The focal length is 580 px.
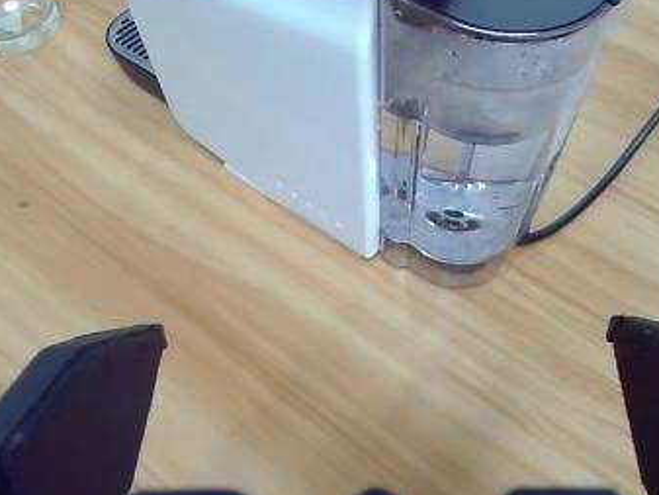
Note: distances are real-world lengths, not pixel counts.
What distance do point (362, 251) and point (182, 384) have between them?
0.13 metres

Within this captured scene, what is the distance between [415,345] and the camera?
0.32 meters

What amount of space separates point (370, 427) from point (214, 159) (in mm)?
216

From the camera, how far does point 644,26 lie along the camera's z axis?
18.31 inches

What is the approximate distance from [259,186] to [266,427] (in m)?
0.16

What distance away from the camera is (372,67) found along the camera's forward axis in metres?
0.25

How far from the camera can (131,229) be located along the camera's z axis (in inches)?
15.22

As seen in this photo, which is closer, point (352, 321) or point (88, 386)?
point (88, 386)

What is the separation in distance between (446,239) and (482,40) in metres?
0.12

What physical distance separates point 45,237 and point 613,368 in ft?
1.15

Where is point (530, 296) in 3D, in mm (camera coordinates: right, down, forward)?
(119, 28, 336)

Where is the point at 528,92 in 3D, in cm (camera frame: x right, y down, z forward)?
(7.5, -5.7, 22.6)

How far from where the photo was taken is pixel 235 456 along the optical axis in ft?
0.96

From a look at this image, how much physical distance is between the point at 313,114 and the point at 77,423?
0.23 meters

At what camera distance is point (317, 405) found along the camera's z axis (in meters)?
0.31

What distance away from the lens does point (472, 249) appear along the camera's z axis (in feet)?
1.03

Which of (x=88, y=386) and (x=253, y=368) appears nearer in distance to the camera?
(x=88, y=386)

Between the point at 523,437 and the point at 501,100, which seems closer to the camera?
the point at 501,100

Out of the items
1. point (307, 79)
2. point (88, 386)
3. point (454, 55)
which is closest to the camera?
point (88, 386)

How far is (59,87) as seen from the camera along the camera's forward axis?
1.538 ft

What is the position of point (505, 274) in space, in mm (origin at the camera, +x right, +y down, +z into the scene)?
(106, 16, 346)

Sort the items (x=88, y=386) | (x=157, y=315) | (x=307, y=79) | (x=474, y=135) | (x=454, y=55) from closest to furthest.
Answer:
1. (x=88, y=386)
2. (x=454, y=55)
3. (x=474, y=135)
4. (x=307, y=79)
5. (x=157, y=315)

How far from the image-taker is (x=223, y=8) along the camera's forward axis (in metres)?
0.29
